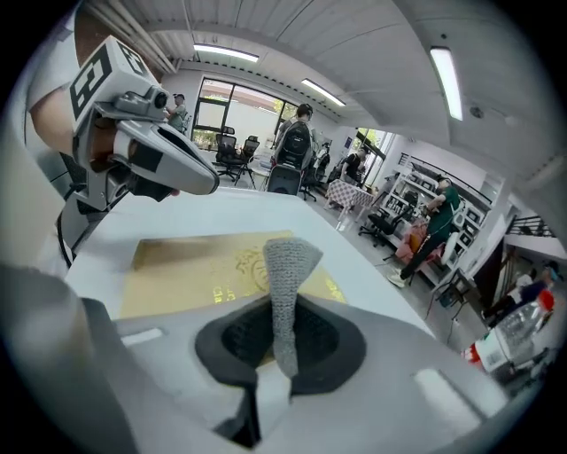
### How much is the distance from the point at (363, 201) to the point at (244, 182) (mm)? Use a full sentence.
The point at (244, 182) lies at a distance from the point at (363, 201) of about 2750 millimeters.

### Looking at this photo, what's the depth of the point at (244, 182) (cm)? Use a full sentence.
In camera coordinates, the point at (244, 182) has a depth of 303.1 centimeters.

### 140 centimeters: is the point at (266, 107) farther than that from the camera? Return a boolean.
true

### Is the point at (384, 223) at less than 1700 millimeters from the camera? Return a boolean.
false

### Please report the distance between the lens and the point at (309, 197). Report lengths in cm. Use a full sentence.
The estimated depth of the point at (309, 197) from the camera is 351.9 centimeters.

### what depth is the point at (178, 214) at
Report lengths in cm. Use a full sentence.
Relative to the camera, the point at (178, 214) sits at a depth of 24.1 centimeters.

